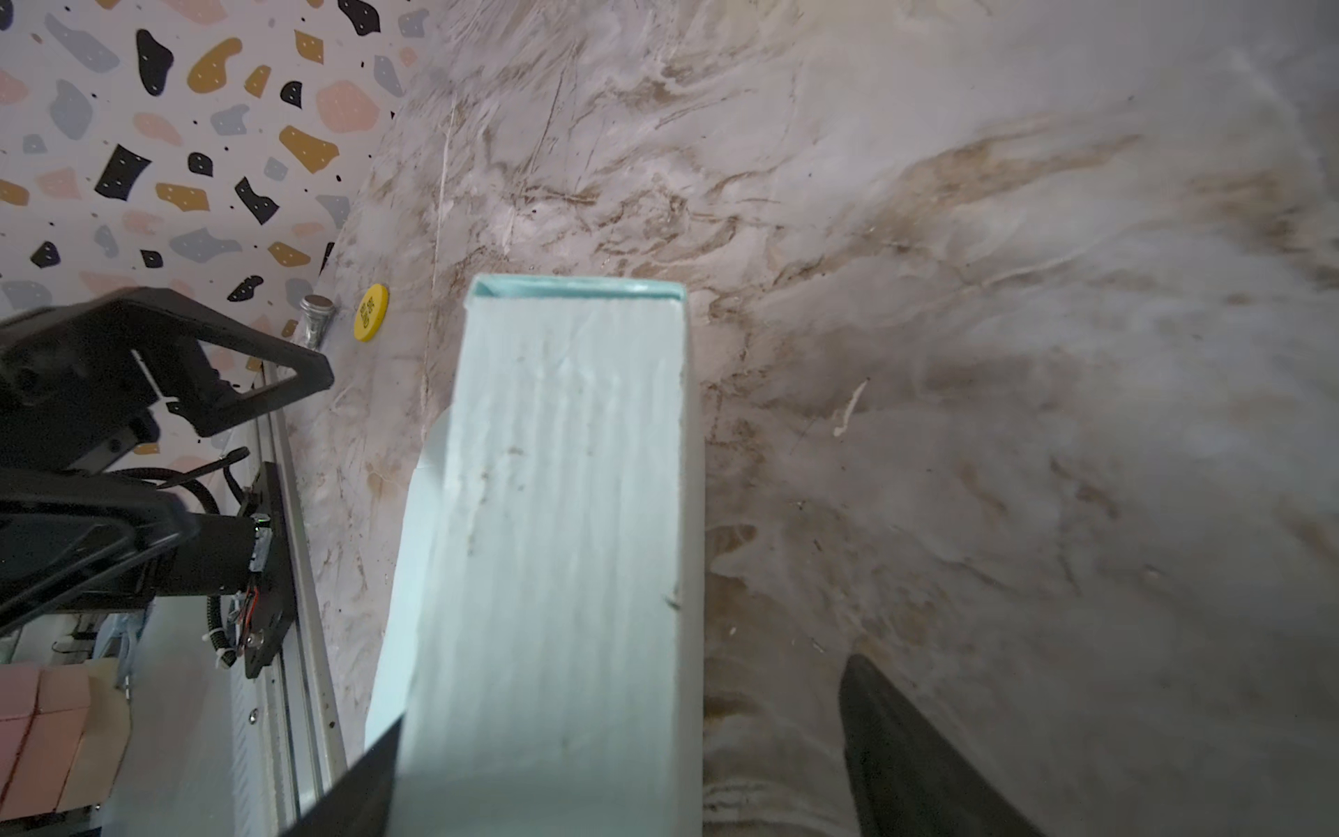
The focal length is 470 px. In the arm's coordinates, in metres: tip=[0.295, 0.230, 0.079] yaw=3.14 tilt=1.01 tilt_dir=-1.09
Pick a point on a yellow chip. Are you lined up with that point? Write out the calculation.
Yellow chip: at (369, 315)
Where the gripper would land if lowered vertically: (653, 682)
Error right in the image ≈ -0.343 m
Error up in the image ≈ 0.239 m
Image right, in the arm's axes = (cos(yaw), sin(yaw)) = (cos(3.14), sin(3.14)) = (-1.000, 0.002)
Image up, in the arm's axes = (-sin(yaw), cos(yaw)) = (-0.002, -1.000)
Move = error right × image right + error up × image up = -0.343 × (-1.000, 0.002) + 0.239 × (-0.002, -1.000) = (0.343, -0.240) m
Goal = tip + move = (0.295, 0.230) + (0.343, -0.240) = (0.638, -0.010) m
Length of the move = √(0.343² + (-0.240)²) = 0.419 m
Lined up (within 0.02 m)? 0.419 ≥ 0.02, so no
